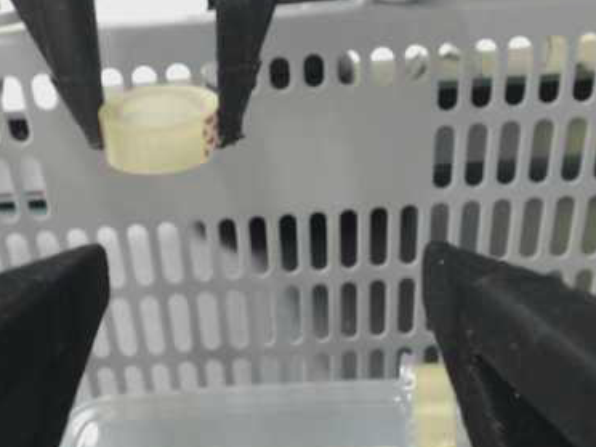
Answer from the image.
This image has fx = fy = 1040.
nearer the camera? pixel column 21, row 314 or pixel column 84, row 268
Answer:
Pixel column 21, row 314
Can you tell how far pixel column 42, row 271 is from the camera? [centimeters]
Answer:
Approximately 13.6 centimetres
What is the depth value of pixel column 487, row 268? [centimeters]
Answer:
Approximately 14.0 centimetres
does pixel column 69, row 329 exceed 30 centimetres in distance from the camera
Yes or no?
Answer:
No
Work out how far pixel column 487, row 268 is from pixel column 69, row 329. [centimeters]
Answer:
Approximately 5.8 centimetres
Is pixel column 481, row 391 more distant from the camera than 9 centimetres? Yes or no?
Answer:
Yes
